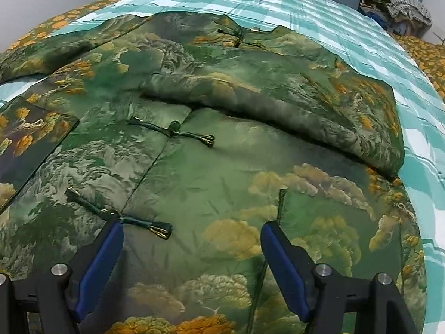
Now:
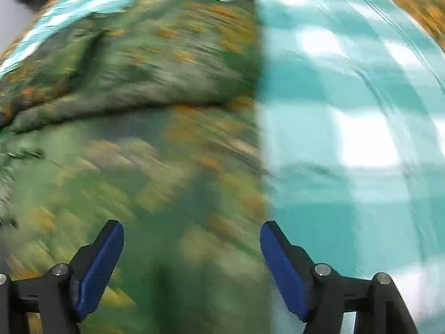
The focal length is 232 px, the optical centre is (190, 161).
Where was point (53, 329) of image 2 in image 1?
on the gripper
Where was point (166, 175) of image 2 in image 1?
[376, 223]
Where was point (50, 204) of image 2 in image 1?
[250, 221]
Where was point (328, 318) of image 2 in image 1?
on the gripper
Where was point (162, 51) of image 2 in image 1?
[344, 102]
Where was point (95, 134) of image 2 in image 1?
[294, 154]
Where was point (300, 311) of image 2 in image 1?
on the gripper
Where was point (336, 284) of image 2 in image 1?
on the gripper
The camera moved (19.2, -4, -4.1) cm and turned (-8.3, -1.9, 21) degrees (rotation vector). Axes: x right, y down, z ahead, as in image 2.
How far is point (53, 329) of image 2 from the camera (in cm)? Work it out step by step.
Same point in image 1: it moves with the camera, so can't triangulate
Depth ≈ 4.4 cm
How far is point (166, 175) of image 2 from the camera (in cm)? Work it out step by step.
Same point in image 1: (376, 223)
Lens distortion: too large to triangulate
Depth ≈ 18.6 cm
